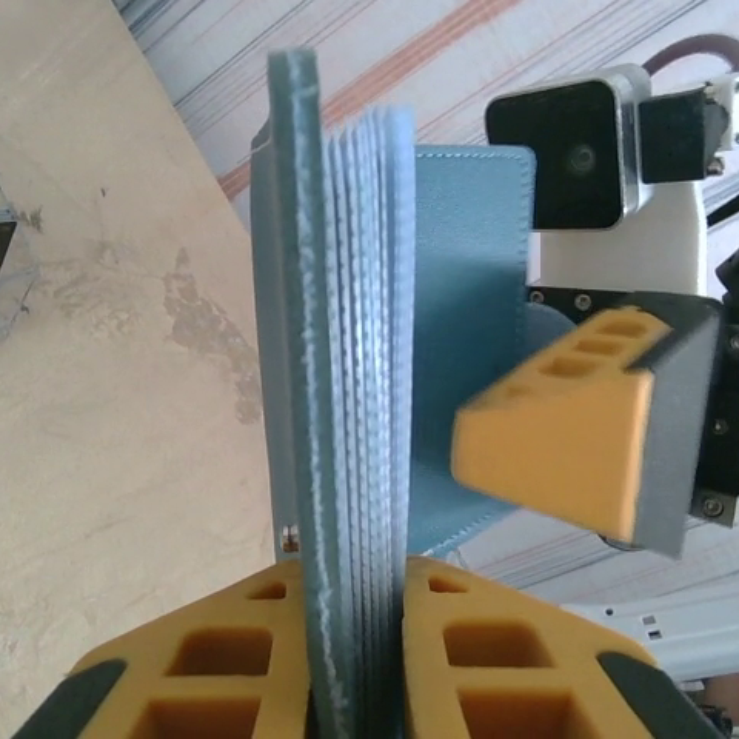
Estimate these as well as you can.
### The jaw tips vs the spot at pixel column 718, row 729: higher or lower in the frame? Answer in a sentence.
The jaw tips are higher in the frame.

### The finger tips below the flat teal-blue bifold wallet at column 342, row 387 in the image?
Yes.

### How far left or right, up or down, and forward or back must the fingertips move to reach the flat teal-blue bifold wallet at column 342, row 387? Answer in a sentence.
0.1 centimetres to the left, 4.2 centimetres up and 1.4 centimetres back to get there.

